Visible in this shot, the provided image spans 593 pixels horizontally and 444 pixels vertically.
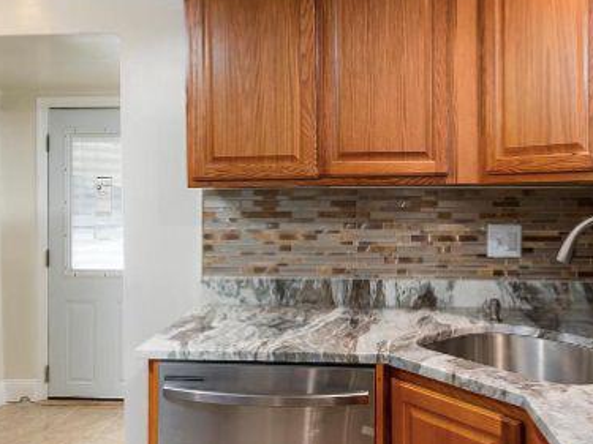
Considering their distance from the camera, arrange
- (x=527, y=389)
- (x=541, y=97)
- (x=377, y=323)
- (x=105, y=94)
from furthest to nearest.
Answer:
(x=105, y=94)
(x=377, y=323)
(x=541, y=97)
(x=527, y=389)

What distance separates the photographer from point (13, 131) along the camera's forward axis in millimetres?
3884

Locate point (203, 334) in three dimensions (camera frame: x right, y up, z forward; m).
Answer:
(-0.31, -0.37, 1.99)

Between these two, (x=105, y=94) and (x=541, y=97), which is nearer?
(x=541, y=97)

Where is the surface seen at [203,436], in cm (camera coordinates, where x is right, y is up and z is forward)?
(-28, -65, 183)

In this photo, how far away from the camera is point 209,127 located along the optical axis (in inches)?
82.2

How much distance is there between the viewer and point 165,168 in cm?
243

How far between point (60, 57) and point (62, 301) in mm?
1794

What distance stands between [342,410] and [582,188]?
1.30 metres

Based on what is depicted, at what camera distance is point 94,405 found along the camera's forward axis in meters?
3.89

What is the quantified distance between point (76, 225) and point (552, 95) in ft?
10.4

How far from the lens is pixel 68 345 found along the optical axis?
13.0ft

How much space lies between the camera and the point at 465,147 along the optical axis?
1994 mm

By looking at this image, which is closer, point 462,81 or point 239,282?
point 462,81

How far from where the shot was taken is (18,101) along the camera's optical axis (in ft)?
12.7

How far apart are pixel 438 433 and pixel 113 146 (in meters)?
3.01

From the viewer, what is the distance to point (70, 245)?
3.93 meters

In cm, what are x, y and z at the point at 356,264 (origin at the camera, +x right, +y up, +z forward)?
(25, -17, 240)

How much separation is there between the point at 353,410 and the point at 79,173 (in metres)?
2.83

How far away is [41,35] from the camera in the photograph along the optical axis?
242 centimetres

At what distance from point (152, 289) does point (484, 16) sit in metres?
1.68

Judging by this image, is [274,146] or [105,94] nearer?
[274,146]

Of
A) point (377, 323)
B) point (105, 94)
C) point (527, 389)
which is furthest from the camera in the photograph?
point (105, 94)
